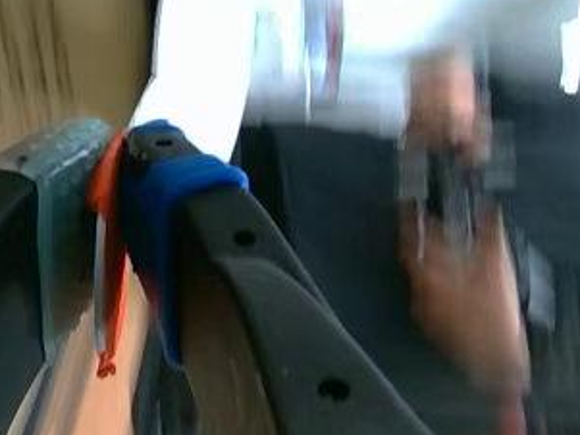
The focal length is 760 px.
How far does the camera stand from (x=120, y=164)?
0.105m

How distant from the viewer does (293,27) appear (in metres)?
2.624

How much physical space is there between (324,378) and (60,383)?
0.428 meters

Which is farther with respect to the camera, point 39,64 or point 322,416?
point 39,64

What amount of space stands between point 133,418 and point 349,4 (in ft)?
6.966

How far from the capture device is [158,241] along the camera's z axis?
91 millimetres

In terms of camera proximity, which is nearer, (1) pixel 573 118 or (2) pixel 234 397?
(2) pixel 234 397

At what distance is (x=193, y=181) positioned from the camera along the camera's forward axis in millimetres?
90

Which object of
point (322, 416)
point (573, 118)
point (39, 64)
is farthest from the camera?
point (573, 118)

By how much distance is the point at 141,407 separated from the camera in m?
0.721

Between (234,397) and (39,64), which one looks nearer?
(234,397)

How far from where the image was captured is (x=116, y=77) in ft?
0.476

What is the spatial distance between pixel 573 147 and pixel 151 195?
953 mm

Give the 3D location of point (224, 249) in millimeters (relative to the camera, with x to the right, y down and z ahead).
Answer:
(-7, 3, 80)

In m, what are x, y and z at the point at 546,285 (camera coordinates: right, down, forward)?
(0.293, 0.076, 0.931)

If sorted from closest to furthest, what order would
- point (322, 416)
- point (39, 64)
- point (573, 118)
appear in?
1. point (322, 416)
2. point (39, 64)
3. point (573, 118)

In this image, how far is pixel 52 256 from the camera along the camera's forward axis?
93 mm

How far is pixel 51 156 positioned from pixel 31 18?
56 millimetres

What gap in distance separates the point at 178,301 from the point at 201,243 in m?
0.015

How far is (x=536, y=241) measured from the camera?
0.941 m

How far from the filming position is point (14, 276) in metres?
0.083

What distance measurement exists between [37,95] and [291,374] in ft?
0.344

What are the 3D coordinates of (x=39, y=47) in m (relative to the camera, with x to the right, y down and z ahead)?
(-0.049, -0.033, 0.141)
